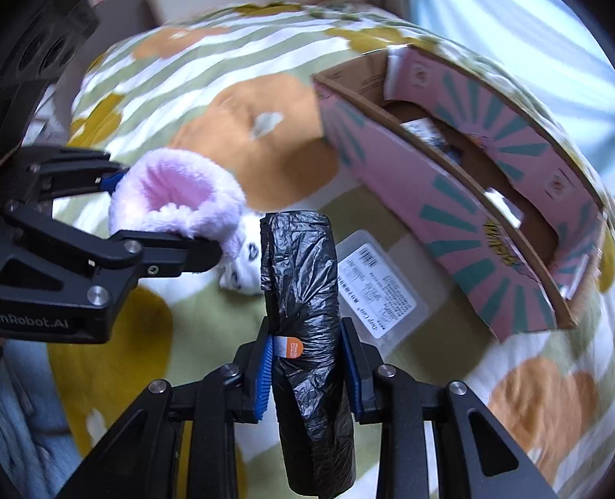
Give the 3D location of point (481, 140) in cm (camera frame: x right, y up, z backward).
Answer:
(22.3, 14.5, -22.9)

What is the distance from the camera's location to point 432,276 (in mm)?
206

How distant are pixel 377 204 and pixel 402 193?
0.035 metres

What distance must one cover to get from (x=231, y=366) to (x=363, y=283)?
0.123 meters

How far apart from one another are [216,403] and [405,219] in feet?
0.726

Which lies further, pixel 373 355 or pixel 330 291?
pixel 330 291

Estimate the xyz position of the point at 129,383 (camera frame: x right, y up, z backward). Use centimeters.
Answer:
(-14.9, -10.9, -13.6)

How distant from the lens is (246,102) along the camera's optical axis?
317mm

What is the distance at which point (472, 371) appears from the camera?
171mm

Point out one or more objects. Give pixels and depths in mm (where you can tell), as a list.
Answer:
- clear plastic box (378, 293)
- cardboard box (463, 199): 142 mm

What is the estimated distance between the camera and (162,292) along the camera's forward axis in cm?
18.5

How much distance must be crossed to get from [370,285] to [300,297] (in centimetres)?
8.7

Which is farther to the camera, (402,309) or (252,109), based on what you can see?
(252,109)

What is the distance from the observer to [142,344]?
156mm

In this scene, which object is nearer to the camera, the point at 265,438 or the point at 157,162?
the point at 157,162

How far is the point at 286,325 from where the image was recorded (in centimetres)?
10.1

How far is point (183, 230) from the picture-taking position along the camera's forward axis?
96 millimetres

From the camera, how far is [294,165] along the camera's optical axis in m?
0.265
